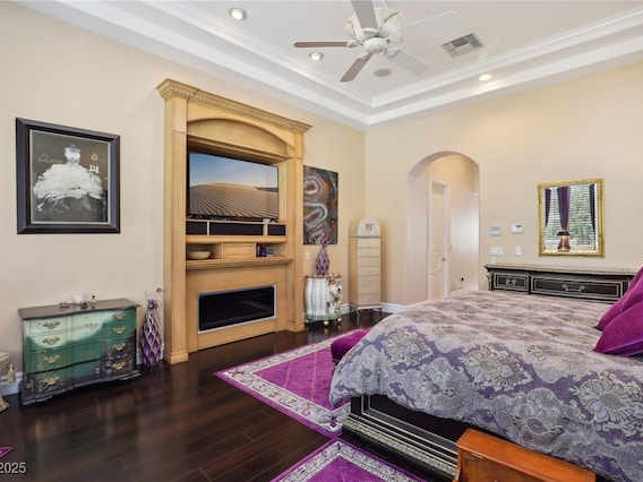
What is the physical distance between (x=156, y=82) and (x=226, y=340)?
10.0 ft

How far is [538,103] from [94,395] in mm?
5875

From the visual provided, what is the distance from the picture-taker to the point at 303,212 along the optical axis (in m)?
5.12

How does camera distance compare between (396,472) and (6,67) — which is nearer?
(396,472)

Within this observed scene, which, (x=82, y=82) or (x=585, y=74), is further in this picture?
(x=585, y=74)

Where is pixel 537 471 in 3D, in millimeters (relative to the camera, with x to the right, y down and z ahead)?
(837, 894, 1315)

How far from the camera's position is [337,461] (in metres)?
2.03

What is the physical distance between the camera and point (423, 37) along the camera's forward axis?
3768 millimetres

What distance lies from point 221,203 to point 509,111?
4097 mm

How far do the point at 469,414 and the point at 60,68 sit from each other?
4.17m

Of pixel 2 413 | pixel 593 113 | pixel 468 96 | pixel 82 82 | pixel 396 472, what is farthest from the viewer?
pixel 468 96

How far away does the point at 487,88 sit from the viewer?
4.63 meters

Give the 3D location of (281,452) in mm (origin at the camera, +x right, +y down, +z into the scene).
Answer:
(-251, 1319, 2131)

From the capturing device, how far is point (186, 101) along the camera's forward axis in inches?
144

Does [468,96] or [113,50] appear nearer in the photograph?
[113,50]

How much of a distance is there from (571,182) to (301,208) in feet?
11.3

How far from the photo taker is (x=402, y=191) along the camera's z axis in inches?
230

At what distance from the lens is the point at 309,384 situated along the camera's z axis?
3.06 m

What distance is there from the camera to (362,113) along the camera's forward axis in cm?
579

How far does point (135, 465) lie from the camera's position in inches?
78.3

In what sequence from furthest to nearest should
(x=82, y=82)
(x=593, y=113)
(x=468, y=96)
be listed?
(x=468, y=96) → (x=593, y=113) → (x=82, y=82)

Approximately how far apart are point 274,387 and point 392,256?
3585mm

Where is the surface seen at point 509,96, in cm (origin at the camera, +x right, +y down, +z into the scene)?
(261, -200, 470)
